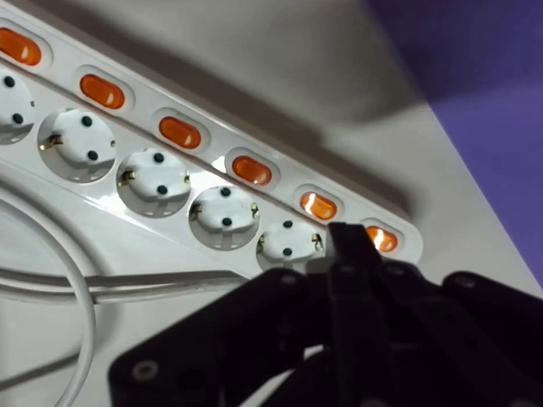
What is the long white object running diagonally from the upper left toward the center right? It is a power strip with several sockets and orange switches.
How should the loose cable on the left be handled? Gently, without pulling or kinking it.
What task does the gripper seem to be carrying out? It seems to be reaching for the end of a power strip, perhaps to press a switch.
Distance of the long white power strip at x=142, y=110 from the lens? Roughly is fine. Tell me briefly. Around 0.21 meters.
